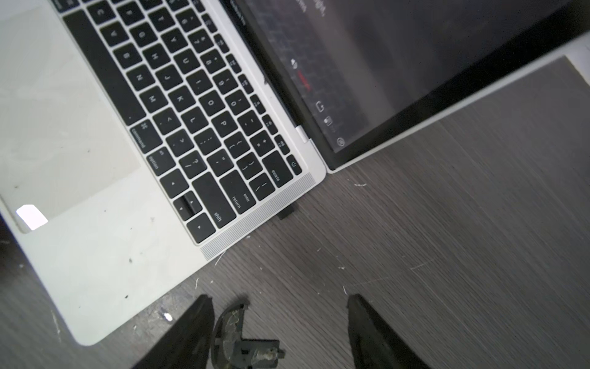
Query: Now find how far point column 464, row 328 is from the wireless mouse receiver at column 289, row 212. (in inches) Roughly is fine. Digits only.
Result: 8
Query: Point column 464, row 328 closer than point column 108, row 345?
Result: No
Query: Need depth of the wireless mouse receiver at column 289, row 212 from the camera. (in inches) Roughly is fine. Digits only.
Result: 7
Query: depth check: the laptop at column 95, row 256 beyond point column 220, row 46?
Result: No
Query: How much further from the camera does point column 325, row 175 appear to be than point column 389, row 334, in inches? Roughly is fine. Digits only.
Result: 4
Query: distance from the laptop at column 95, row 256 to point column 325, row 175, in inches? Roughly is fine. Digits only.
Result: 7
